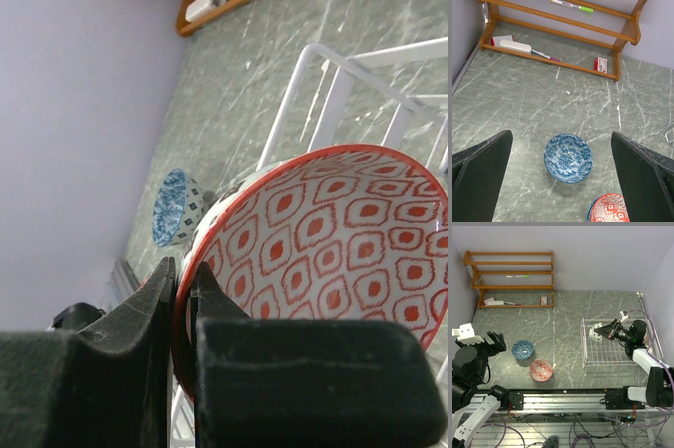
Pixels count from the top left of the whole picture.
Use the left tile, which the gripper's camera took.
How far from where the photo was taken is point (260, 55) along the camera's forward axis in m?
0.515

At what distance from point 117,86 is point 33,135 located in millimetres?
212

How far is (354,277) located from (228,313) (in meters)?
0.106

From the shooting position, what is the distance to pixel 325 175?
152 millimetres

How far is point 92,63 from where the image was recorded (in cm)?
76.1

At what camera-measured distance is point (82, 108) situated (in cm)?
77.8

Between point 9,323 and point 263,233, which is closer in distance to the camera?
point 263,233

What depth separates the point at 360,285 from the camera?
0.574ft

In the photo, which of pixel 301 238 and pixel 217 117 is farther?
pixel 217 117

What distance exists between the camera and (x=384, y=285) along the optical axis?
173mm

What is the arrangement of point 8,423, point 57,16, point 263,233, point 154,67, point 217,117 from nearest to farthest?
point 8,423 → point 263,233 → point 217,117 → point 57,16 → point 154,67

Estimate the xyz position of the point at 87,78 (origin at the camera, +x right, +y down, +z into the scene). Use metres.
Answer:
(-0.293, -0.312, 0.765)

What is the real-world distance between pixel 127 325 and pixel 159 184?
70.8 cm

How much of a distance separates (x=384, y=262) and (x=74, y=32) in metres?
0.792

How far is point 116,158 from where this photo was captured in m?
0.839

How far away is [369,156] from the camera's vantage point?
14.0 centimetres

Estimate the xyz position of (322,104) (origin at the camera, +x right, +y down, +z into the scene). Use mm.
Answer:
(102, -124, 385)
